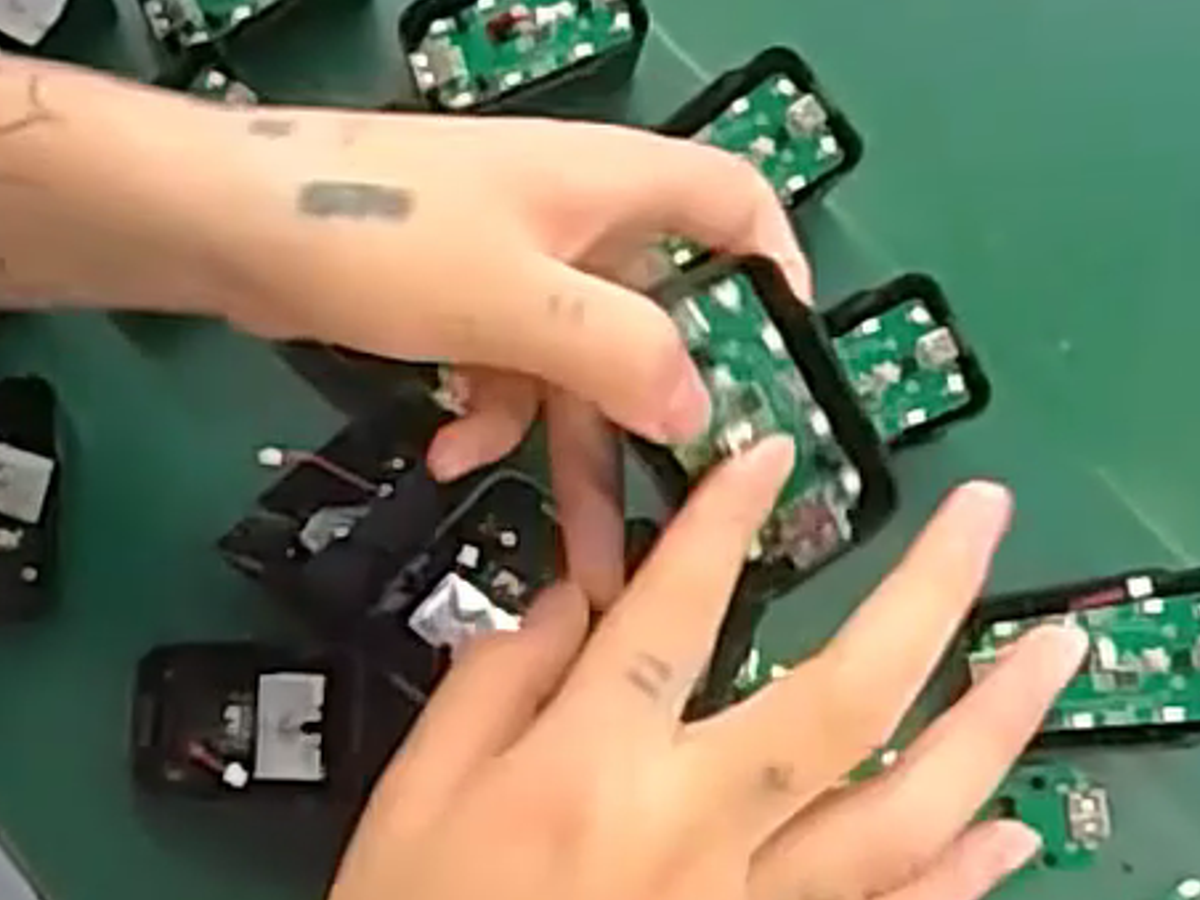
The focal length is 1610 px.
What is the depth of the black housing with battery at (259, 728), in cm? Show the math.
Endpoints: (131, 719), (356, 719)
Physical span: about 6.0 cm
Span in pixels = 356 - 131 = 225 px
Depth = focal length * physical span / span in pixels = 1610 * 6.0 / 225 = 42.9 cm
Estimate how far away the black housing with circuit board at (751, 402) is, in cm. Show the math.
Endpoints: (665, 283), (836, 560)
Physical span: about 6.7 cm
Span in pixels = sqrt((836 - 665)^2 + (560 - 283)^2) = 326 px
Depth = focal length * physical span / span in pixels = 1610 * 6.7 / 326 = 33.1 cm
